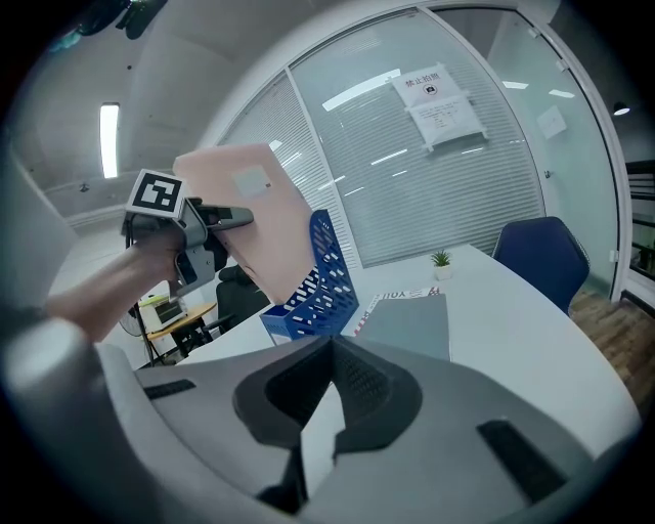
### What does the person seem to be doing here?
They seem to be using a hand-held gripper to put a flat pinkish item into a blue holder or take it out.

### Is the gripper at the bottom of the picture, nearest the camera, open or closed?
It looks open.

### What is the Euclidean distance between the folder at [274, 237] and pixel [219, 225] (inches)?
Around 4.4 in.

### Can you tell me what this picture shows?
A fisheye view of an office shows a hand-held gripper with a square black-and-white marker holding a pinkish folder-like item by a blue holder on a white table, with a small potted plant, a dark blue chair and a glass partition beyond.

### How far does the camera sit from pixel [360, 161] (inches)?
Around 29.3 in.

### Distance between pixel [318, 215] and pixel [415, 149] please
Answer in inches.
Around 25.7 in.

